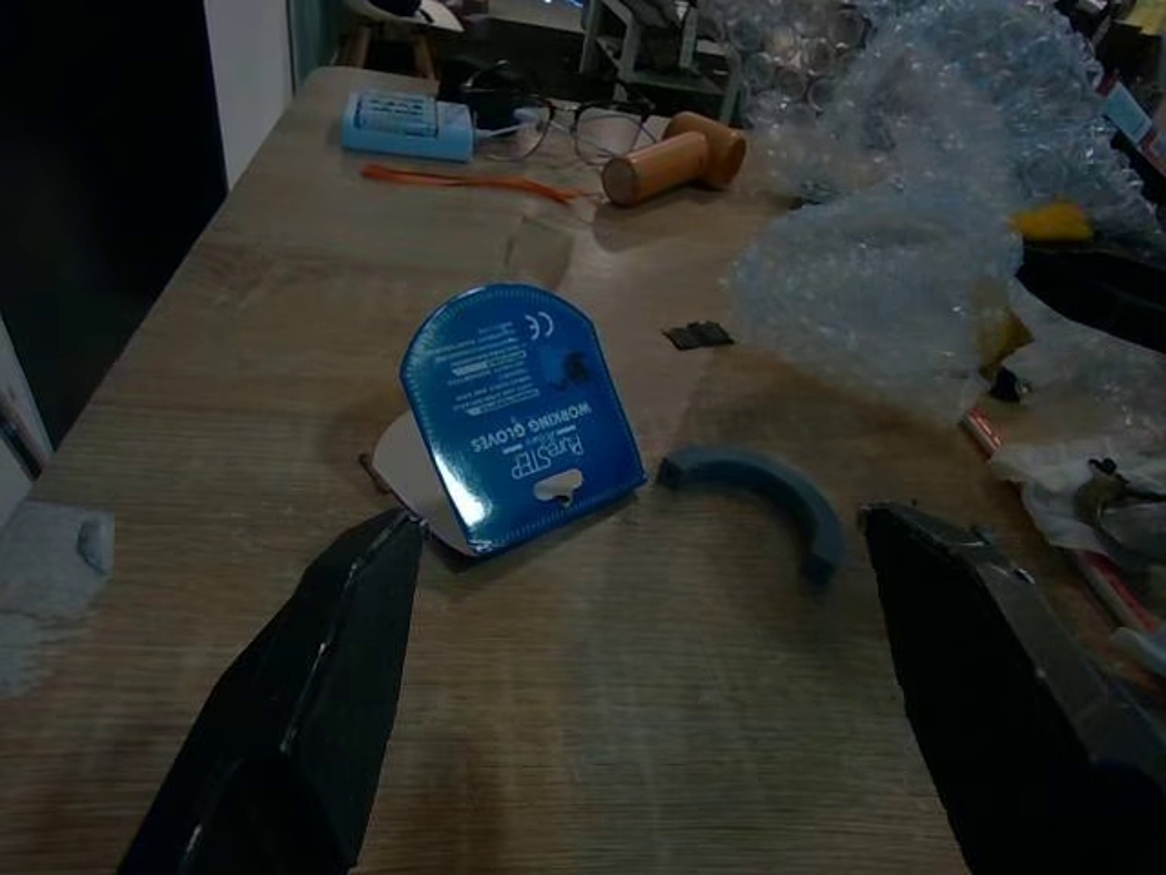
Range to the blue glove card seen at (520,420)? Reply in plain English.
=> The image puts the blue glove card seen at (520,420) at a depth of 23.5 cm.
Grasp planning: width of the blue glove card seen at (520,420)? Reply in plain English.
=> The blue glove card seen at (520,420) is approximately 8.5 cm in width.
